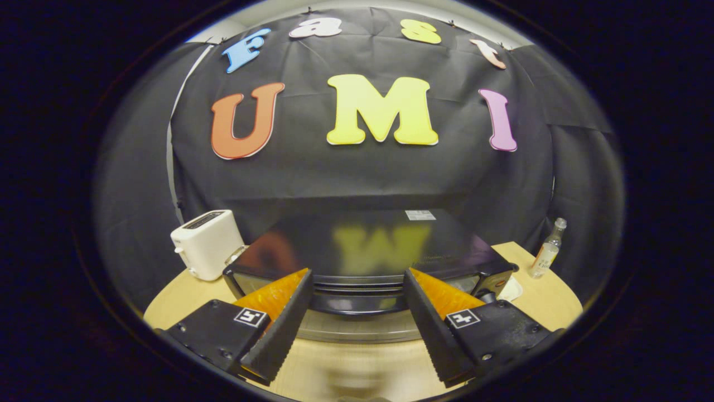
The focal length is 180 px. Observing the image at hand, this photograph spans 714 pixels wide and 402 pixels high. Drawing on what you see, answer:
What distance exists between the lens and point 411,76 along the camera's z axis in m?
0.46

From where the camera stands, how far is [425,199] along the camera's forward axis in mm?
551

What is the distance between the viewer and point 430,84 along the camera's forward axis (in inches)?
18.45

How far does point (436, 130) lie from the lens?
0.51m

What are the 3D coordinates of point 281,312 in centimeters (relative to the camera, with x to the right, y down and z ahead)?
(-4.6, 7.2, 7.6)

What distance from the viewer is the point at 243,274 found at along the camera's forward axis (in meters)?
0.15

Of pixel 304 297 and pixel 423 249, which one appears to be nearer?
pixel 304 297

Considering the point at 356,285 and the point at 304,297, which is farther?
the point at 356,285

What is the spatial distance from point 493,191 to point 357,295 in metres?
0.66

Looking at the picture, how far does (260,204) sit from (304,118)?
1.153 ft

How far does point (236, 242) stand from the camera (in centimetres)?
45.6

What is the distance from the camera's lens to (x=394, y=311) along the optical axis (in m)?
0.13

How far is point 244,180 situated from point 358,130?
41.9 cm

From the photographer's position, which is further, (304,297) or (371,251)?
(371,251)

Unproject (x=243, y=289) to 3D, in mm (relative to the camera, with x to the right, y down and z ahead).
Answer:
(-143, 118, 156)

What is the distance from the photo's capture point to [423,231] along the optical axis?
0.26 m

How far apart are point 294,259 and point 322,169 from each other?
39.0 centimetres

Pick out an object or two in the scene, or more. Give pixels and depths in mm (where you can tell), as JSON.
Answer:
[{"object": "toaster oven", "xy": [368, 251], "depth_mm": 208}, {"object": "counter", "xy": [552, 301]}]
